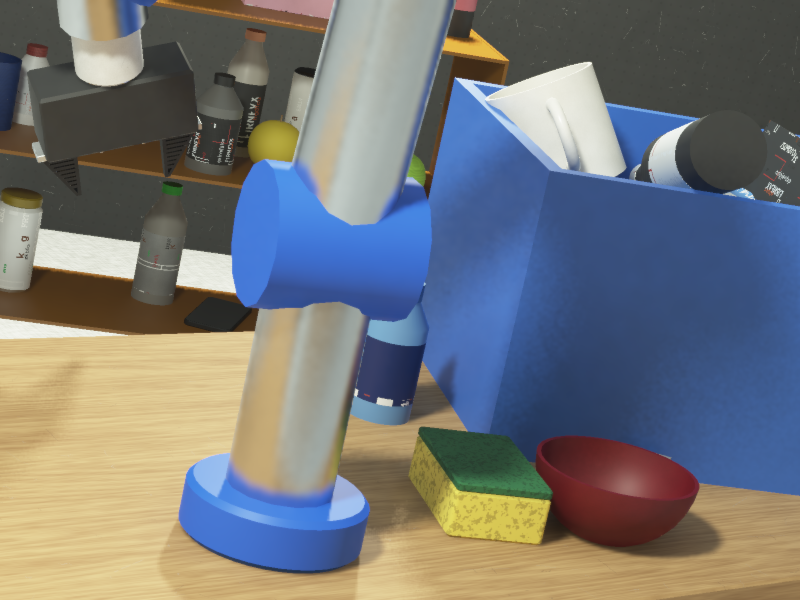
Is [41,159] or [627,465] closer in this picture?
[627,465]

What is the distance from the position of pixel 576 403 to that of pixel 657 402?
0.205 ft

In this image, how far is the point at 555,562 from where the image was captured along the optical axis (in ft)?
5.209

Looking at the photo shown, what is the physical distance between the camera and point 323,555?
1478 millimetres

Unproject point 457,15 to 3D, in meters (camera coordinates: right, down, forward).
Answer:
(0.084, -0.415, 3.496)

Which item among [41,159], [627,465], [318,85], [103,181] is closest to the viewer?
[318,85]

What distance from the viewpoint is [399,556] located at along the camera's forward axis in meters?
1.540

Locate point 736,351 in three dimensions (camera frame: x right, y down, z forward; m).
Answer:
(0.250, 0.038, 1.780)

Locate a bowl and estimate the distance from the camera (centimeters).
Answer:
[617, 475], 170.1 centimeters

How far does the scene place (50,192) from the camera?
4.699 m

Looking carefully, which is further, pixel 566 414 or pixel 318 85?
pixel 566 414

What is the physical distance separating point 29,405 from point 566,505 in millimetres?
379

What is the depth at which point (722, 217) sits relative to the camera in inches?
68.69

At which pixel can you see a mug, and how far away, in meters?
[565,118], 1.841 meters

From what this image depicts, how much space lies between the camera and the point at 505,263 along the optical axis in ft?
5.833

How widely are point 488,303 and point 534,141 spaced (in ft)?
0.500

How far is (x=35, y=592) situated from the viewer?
4.500 feet

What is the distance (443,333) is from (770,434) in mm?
277

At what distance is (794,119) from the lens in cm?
499.2
